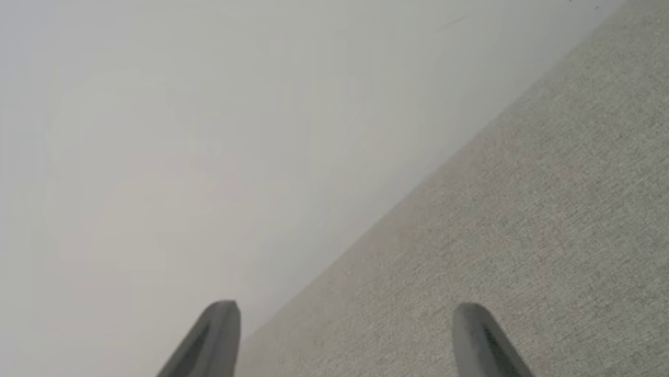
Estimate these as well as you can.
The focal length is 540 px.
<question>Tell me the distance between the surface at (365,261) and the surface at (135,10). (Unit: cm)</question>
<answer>32.9 centimetres</answer>
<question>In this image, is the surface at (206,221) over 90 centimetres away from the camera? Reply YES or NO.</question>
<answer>NO</answer>
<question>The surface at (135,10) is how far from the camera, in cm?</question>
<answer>53.2 centimetres</answer>
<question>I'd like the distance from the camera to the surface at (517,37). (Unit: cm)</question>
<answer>53.3 centimetres</answer>
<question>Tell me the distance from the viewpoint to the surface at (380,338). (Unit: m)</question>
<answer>0.309 metres</answer>
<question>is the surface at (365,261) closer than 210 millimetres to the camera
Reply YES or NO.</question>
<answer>NO</answer>
